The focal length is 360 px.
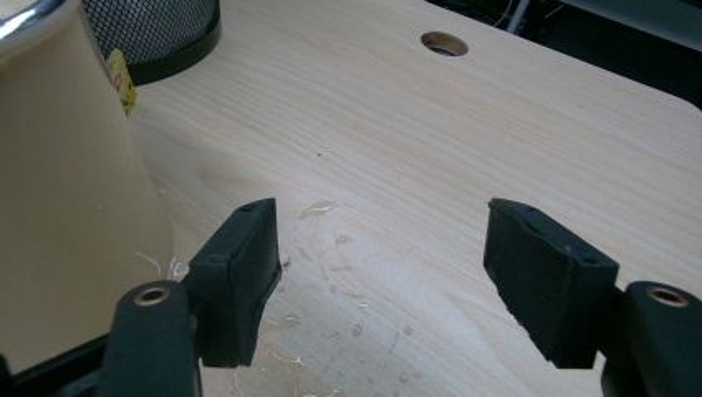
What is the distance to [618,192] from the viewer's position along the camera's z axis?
0.258 m

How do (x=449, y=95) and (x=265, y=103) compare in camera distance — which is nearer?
(x=265, y=103)

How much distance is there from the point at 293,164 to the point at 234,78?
0.103 m

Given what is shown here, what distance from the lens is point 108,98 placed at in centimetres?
10.1

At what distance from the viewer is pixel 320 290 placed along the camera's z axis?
0.589ft

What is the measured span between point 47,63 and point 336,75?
24.8 centimetres

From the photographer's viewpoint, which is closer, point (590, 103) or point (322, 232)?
point (322, 232)

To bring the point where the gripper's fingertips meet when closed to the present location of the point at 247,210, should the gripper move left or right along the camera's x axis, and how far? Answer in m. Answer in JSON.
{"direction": "left", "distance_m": 0.037}

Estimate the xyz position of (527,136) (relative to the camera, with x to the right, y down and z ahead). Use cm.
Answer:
(14.1, -4.9, 28.6)

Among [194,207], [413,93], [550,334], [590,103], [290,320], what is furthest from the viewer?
[590,103]

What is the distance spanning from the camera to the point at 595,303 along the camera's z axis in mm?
68

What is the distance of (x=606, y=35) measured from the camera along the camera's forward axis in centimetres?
94.5

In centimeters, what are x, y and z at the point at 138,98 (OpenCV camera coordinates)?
(-14.9, -7.0, 25.1)

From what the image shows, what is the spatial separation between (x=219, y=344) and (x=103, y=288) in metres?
0.078

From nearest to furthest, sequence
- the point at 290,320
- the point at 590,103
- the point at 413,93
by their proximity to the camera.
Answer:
the point at 290,320 → the point at 413,93 → the point at 590,103

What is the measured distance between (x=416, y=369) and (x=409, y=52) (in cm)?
28.6

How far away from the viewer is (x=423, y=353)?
0.547 feet

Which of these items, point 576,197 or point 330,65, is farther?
point 330,65

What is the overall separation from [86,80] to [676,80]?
114.0 centimetres

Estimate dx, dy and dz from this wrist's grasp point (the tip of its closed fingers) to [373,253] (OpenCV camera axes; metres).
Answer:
(0.004, 0.024, 0.085)

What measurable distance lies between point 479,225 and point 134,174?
18.3cm

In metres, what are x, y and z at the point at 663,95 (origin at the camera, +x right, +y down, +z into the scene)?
(0.316, -0.104, 0.361)

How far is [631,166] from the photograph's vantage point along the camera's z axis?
280mm

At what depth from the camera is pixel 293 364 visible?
15.6 cm

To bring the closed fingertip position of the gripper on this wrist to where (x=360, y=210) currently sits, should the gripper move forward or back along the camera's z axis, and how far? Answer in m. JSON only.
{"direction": "forward", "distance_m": 0.102}

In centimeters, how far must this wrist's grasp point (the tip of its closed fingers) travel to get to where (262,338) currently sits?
8.9

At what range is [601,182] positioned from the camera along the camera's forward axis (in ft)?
0.861
